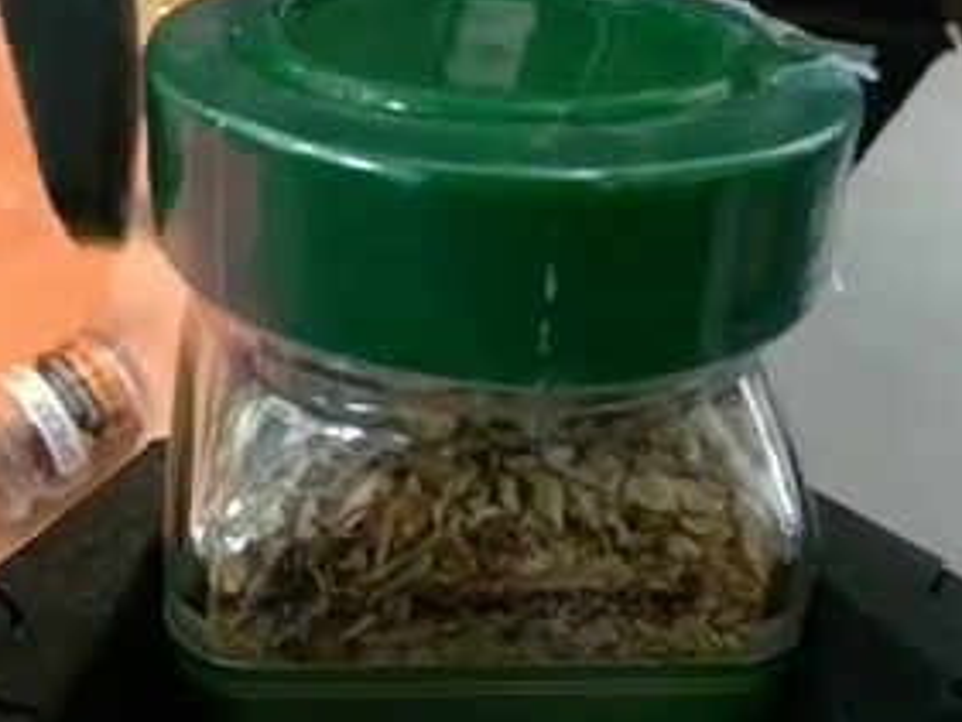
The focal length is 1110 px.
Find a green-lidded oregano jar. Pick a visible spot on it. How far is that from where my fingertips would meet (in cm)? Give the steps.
Where the fingertips would meet: pixel (423, 480), depth ≈ 11.0 cm
Green-lidded oregano jar: pixel (498, 162), depth ≈ 5.4 cm
Forward = object depth - fingertip depth = 5.4 - 11.0 = -5.6 cm
Right of the fingertips ≈ -0.1 cm
Down from the fingertips ≈ -2.5 cm
Total distance = √(forward² + right² + down²) = √((-5.6)² + (-0.1)² + (-2.5)²) = 6.1 cm
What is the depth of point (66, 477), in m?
0.317
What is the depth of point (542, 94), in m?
0.063
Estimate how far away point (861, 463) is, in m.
1.555
